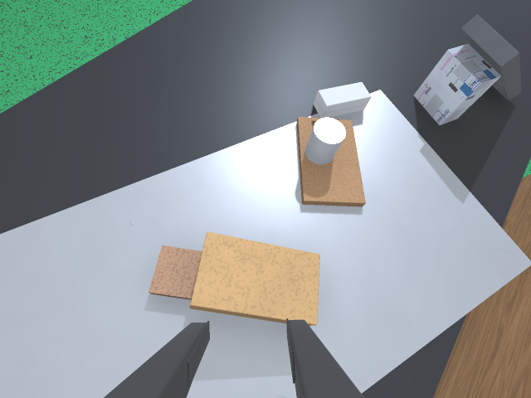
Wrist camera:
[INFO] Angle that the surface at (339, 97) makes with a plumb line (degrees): 90
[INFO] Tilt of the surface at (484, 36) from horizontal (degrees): 54
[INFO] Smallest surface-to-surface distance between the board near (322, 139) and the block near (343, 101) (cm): 0.6
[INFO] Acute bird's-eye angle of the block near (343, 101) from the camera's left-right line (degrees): 20
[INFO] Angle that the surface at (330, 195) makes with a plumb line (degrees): 90
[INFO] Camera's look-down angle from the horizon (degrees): 64
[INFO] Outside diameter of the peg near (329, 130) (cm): 3.5
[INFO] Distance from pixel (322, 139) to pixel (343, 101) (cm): 9.4
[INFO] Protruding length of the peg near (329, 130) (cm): 4.1
